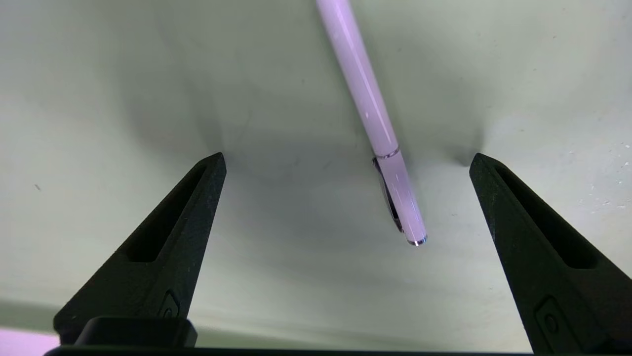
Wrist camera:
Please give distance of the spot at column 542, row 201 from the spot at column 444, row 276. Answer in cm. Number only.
8.4
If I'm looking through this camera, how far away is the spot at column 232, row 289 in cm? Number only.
16.7
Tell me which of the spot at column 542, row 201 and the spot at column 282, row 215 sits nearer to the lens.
spot at column 542, row 201
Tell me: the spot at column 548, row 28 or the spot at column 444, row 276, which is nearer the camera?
spot at column 548, row 28
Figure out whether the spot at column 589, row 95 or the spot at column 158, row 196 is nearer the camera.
spot at column 589, row 95
